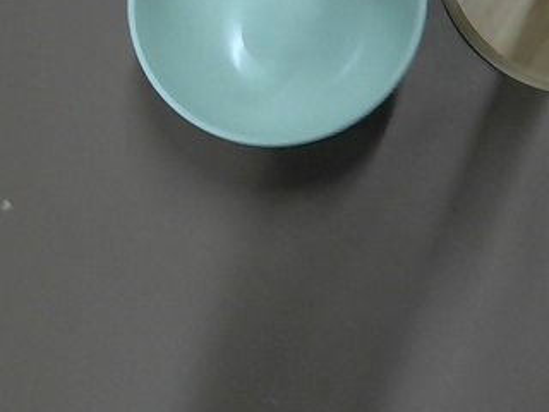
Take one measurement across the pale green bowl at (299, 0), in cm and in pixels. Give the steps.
Real size ~ 13.4 cm
Opposite edges: (129, 0), (426, 0)
Size in pixels = 426 - 129 = 297 px
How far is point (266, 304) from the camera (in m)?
0.392
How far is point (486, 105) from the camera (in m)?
0.396
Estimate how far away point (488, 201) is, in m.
0.390
